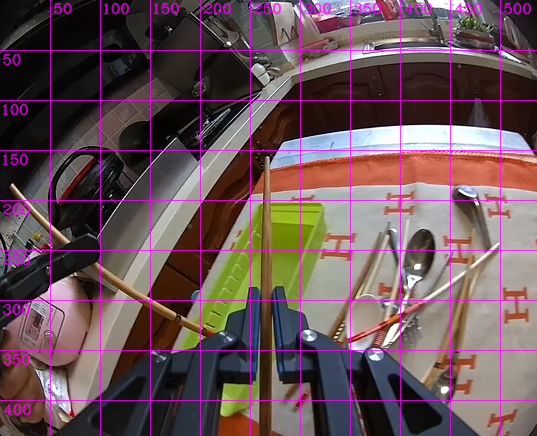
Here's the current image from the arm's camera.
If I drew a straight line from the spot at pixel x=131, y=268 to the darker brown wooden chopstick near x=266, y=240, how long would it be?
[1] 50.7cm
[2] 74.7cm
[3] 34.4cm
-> [3]
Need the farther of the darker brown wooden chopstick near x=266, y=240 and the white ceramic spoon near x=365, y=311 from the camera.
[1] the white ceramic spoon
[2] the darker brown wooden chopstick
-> [1]
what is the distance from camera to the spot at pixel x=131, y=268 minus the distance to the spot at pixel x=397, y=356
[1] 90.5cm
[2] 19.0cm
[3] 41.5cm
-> [2]
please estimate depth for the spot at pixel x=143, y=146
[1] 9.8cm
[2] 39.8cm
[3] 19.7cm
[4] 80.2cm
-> [4]
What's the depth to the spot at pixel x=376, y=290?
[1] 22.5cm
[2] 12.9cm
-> [1]
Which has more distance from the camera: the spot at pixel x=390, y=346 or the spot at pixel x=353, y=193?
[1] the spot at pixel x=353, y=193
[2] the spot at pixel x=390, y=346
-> [1]
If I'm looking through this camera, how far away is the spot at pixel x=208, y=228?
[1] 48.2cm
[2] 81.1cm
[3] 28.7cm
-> [1]
